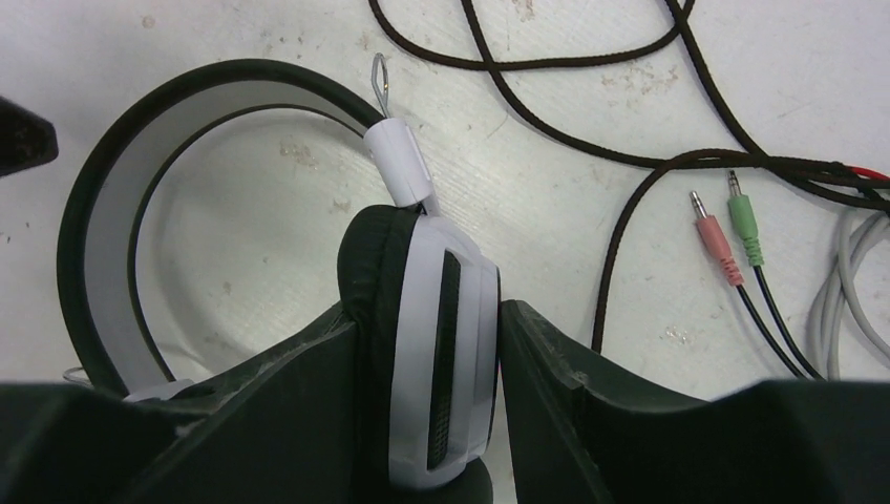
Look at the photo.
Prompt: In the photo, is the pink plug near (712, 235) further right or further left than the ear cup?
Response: right

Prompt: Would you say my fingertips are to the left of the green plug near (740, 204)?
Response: yep

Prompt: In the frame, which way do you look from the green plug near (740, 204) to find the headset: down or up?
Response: down

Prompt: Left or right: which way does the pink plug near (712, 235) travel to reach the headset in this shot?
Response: left

